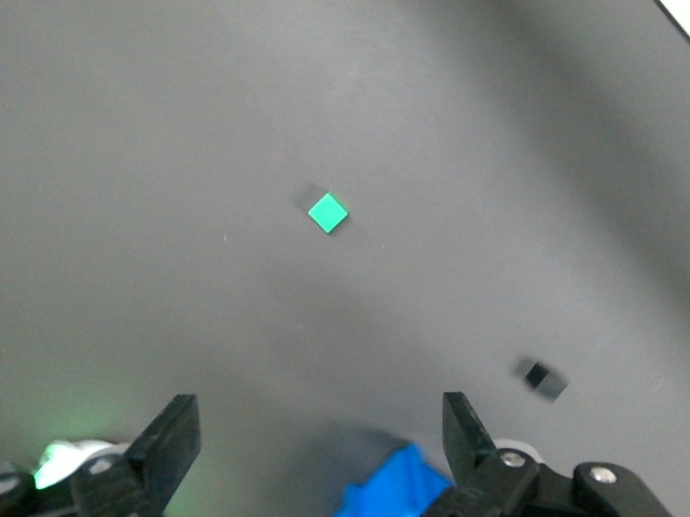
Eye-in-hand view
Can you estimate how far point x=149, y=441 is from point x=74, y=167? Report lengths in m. 0.56
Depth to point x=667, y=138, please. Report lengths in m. 0.51
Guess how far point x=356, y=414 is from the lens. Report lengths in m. 0.62
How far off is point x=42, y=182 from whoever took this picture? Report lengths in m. 0.55
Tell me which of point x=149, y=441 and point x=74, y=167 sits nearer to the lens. point x=149, y=441
